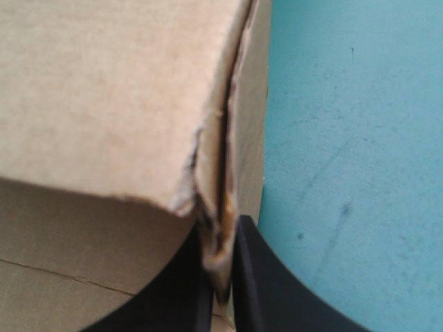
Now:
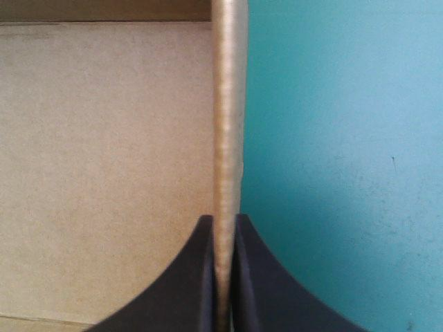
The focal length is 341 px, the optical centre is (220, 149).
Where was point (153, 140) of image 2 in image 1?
out of view
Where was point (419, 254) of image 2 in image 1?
[367, 138]
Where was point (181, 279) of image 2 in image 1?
on the gripper
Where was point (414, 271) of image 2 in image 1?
[359, 154]
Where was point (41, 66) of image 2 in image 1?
out of view
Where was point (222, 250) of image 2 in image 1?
moved
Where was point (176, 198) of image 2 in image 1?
out of view
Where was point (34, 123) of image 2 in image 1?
out of view
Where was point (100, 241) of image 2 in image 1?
out of view
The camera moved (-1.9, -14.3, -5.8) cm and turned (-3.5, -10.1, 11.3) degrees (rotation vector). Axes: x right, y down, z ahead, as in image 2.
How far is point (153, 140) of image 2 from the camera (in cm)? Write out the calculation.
In image 1: out of view, so can't triangulate
Estimated depth ≈ 18.3 cm
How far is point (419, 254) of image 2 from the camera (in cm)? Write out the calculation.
In image 1: (367, 138)
Lens distortion: small
Without the rotation = (367, 138) rotated by (3.5, 10.1, -11.3) degrees = (438, 77)
Shift in y = 77 − 254 = -177 px
Pixels from centre = 77 − 149 = -72 px
Depth = (focal length × move down − pixels from centre × move ahead) ÷ shift = (341 × (-14.3) − (-72) × (-5.8)) ÷ (-177) = (-4876.3 − 417.6) ÷ (-177) = -5293.9 ÷ (-177) = 29.9 cm
